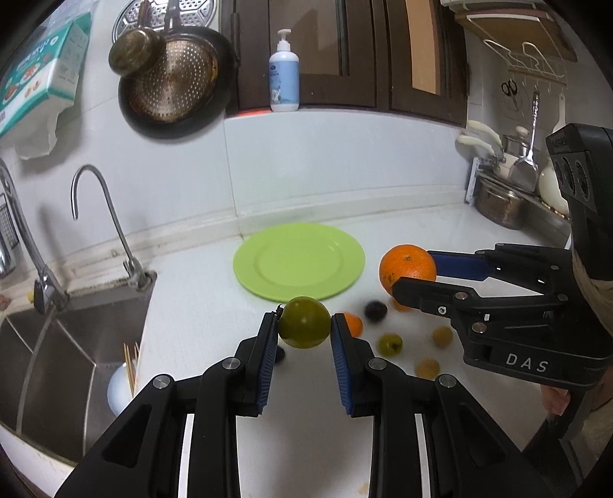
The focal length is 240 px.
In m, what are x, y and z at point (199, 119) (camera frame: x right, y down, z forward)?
(-0.179, -0.240, 0.322)

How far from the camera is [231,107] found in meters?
0.398

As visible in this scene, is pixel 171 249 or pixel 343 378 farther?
pixel 171 249

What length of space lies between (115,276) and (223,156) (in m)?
0.345

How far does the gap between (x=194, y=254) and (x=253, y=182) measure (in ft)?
0.618

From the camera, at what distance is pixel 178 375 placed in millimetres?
226

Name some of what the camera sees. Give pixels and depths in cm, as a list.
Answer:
- empty light-green plate [299, 262]: 39.4 cm
- wall [182, 169]: 38.3 cm
- dark plum [374, 310]: 27.8 cm
- soap bottle [284, 77]: 34.5 cm
- green plum [305, 322]: 10.9 cm

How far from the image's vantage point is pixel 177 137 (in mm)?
341

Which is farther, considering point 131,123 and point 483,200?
point 483,200

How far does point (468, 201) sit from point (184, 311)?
0.831 metres

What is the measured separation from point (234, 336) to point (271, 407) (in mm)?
107

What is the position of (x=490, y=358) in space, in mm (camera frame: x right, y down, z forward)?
(75, 40, 66)

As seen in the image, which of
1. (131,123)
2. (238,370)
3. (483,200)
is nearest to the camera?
(238,370)

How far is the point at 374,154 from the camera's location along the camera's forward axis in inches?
19.18

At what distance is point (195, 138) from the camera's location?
0.358 meters

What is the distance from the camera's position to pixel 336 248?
41.5 cm

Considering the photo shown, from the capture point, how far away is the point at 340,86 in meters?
0.433

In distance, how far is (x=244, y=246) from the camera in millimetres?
413
